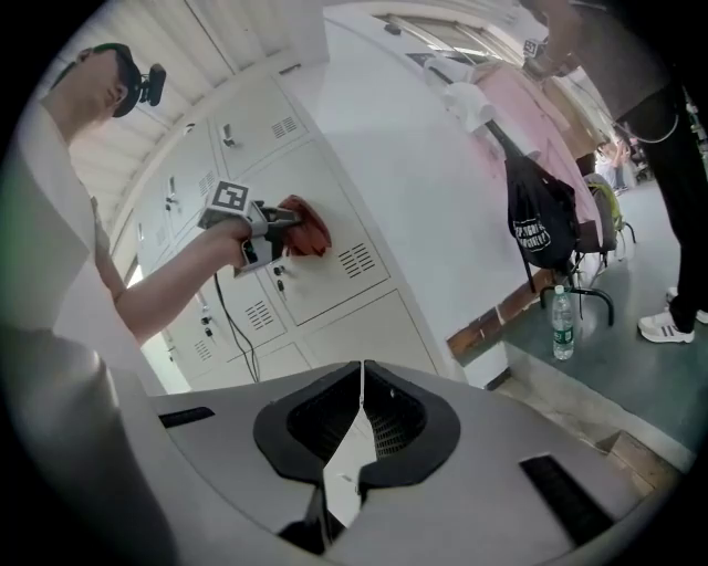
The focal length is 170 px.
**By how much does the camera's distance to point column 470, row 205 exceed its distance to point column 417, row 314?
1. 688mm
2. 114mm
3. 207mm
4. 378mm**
4.

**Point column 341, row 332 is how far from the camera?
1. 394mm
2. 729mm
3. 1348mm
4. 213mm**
1.

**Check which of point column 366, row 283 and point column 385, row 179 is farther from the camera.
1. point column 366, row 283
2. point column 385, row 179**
2.

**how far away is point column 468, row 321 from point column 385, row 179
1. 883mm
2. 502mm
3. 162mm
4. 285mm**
1.

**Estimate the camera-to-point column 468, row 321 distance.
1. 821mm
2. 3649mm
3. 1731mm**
1.

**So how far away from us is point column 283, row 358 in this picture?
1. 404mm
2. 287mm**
1.

